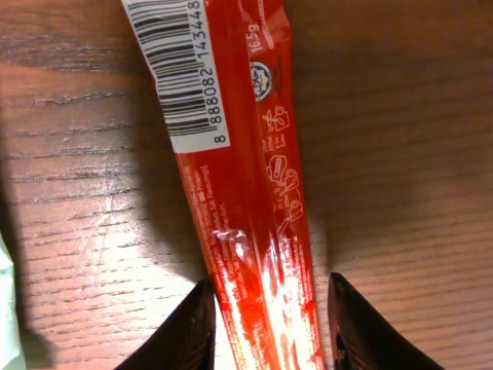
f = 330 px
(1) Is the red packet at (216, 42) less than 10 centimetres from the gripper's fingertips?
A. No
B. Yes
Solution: B
